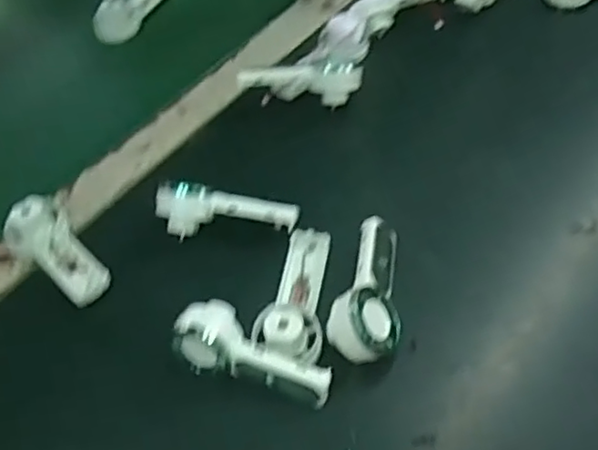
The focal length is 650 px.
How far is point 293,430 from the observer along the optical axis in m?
0.354

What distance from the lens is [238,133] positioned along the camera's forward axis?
1.606 ft

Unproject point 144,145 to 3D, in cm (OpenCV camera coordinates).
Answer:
(-11.8, -6.1, 49.5)

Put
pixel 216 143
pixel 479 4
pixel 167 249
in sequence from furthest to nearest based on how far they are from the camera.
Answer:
pixel 479 4, pixel 216 143, pixel 167 249

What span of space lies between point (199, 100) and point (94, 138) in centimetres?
26.3

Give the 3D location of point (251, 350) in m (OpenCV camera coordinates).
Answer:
(-0.026, 0.068, 0.354)

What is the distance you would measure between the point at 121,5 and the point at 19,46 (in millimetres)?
209

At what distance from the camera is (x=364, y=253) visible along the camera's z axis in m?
0.388

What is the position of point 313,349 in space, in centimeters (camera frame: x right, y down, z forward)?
(0.8, 7.0, 36.6)

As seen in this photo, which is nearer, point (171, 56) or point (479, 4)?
point (479, 4)

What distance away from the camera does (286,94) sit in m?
0.500

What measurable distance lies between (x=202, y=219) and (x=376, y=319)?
135 millimetres

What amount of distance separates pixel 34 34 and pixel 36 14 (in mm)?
26

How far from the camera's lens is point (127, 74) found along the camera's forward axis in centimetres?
75.8

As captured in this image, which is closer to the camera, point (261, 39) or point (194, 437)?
point (194, 437)

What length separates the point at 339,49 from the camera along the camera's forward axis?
51.2 centimetres

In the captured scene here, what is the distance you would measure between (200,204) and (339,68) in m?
0.151

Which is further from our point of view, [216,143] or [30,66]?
[30,66]

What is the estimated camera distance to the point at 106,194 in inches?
18.50

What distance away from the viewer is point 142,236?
1.393 ft

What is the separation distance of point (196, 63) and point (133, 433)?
0.508 metres

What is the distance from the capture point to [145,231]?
0.427m

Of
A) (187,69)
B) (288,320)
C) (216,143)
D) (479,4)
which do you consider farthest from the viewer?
(187,69)
